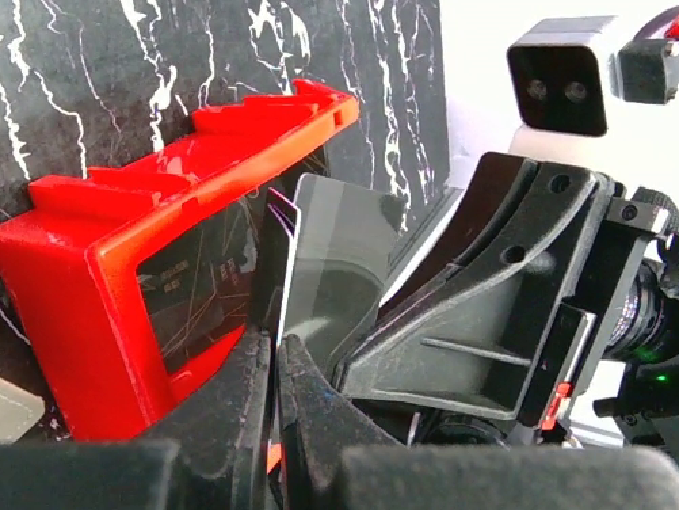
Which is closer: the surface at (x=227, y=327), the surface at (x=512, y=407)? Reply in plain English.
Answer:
Should be the surface at (x=512, y=407).
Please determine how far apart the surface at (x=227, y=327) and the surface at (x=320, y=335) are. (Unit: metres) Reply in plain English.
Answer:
Somewhere around 0.120 m.
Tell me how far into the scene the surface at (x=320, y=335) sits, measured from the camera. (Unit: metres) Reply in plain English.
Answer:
Around 0.179 m.
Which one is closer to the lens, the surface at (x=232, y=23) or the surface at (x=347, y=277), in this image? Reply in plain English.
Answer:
The surface at (x=347, y=277) is in front.
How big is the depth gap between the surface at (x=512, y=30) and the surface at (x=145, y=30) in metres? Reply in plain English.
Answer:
That's about 0.282 m.
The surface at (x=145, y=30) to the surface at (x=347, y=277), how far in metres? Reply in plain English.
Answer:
I'd say 0.146 m.
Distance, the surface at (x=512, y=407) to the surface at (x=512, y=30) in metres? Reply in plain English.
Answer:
They're about 0.393 m apart.
